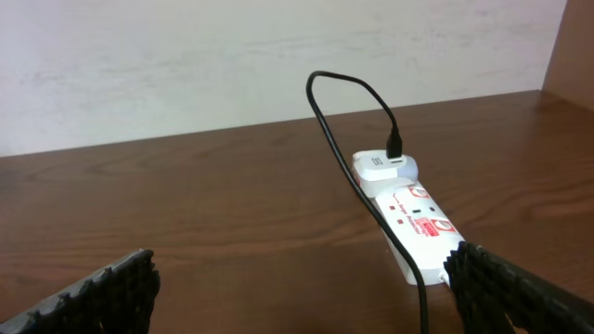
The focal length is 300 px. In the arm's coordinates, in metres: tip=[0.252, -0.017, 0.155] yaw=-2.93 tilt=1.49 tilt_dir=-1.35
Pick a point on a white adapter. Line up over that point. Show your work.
White adapter: pixel (382, 173)
Spot straight below the gripper: below the image
Gap right in the image: about 0.089 m
Gap up in the image: about 0.239 m
Image right, in the arm's axes = (cos(yaw), sin(yaw)) = (cos(-2.93), sin(-2.93)) = (-0.978, -0.210)
Image up, in the arm's axes = (-sin(yaw), cos(yaw)) = (0.210, -0.978)
Move = gap right * image right + gap up * image up = 0.089 * (-0.978, -0.210) + 0.239 * (0.210, -0.978) = (-0.037, -0.252) m
Goal = tip + move = (0.252, -0.017) + (-0.037, -0.252) = (0.215, -0.269) m
Length of the move = sqrt((-0.037)^2 + (-0.252)^2) = 0.255 m
Lined up to begin with (within 0.02 m)? 0.255 >= 0.02, so no
